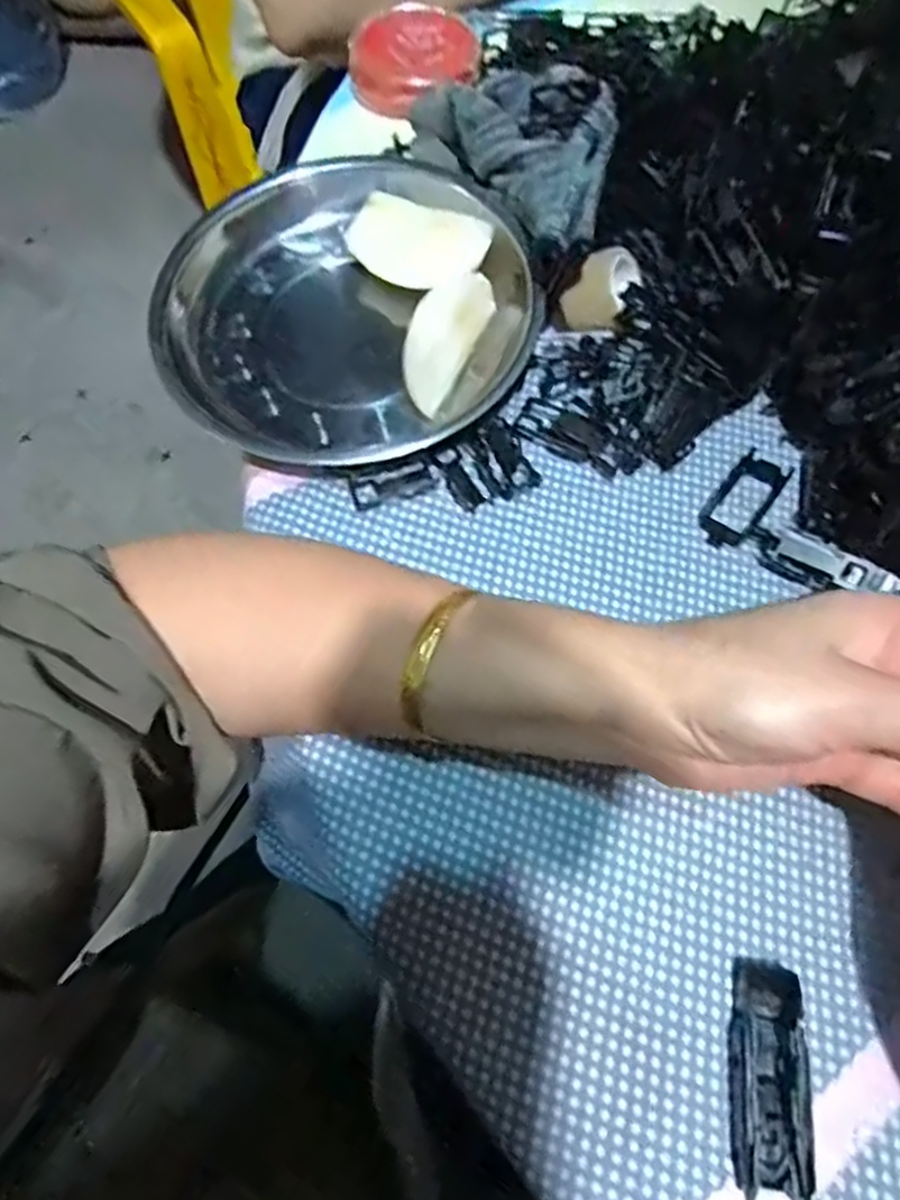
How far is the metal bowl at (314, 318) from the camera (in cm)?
36.7
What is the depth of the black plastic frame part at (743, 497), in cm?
33.8
